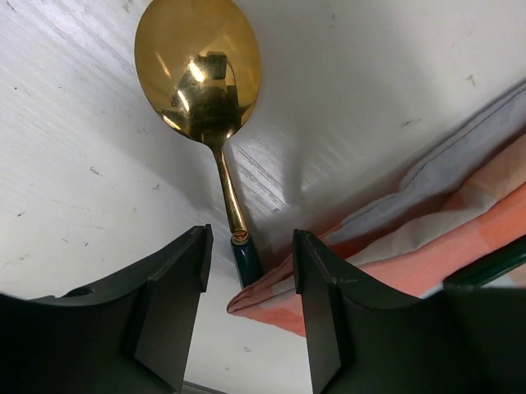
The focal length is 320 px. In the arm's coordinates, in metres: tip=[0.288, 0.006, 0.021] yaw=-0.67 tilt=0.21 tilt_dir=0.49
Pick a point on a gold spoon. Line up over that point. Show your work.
Gold spoon: pixel (197, 70)
Spot straight below the gripper: (249, 230)
Offset right in the image ≈ -0.015 m
Offset up in the image ≈ 0.074 m
Image right, in the arm's axes = (cos(yaw), sin(yaw)) = (cos(-0.67), sin(-0.67)) = (0.784, -0.621)
Image up, in the arm's axes = (-sin(yaw), cos(yaw)) = (0.621, 0.784)
Move = offset right × image right + offset up × image up = -0.015 × (0.784, -0.621) + 0.074 × (0.621, 0.784) = (0.034, 0.067) m
Goal = tip + move = (0.288, 0.006) + (0.034, 0.067) = (0.322, 0.073) m
Length of the move = √(0.034² + 0.067²) = 0.075 m
Lined up to begin with (within 0.02 m)? 0.075 ≥ 0.02, so no
